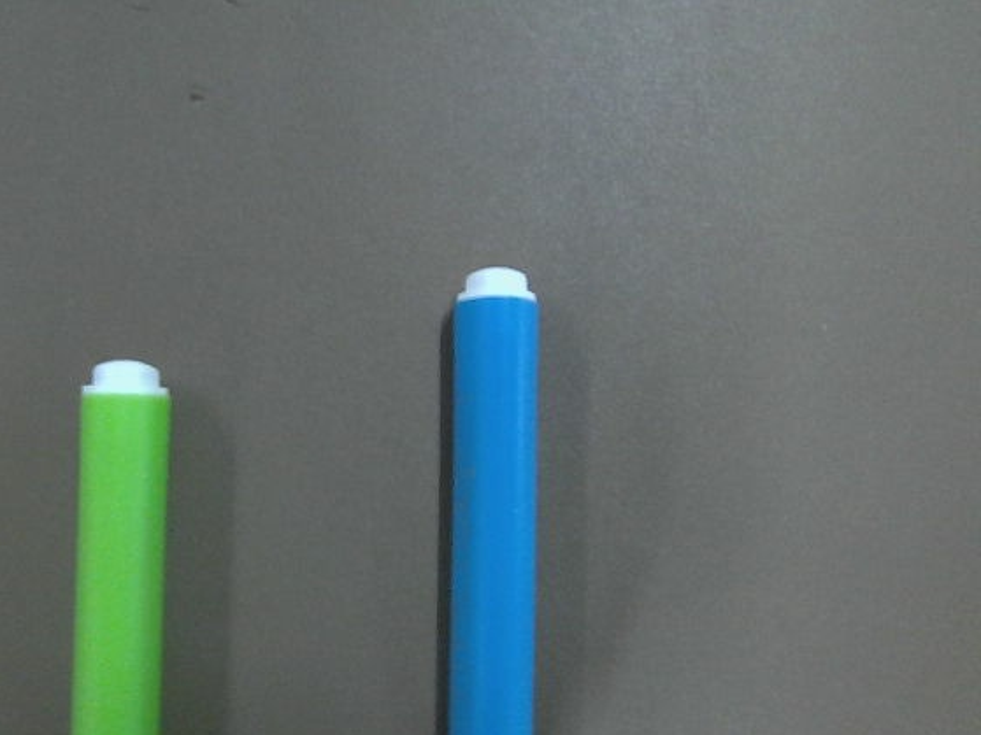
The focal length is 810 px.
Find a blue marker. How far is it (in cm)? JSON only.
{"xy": [495, 311], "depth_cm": 15.0}
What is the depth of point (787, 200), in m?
0.167
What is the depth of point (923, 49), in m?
0.170
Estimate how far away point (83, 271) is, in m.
0.161
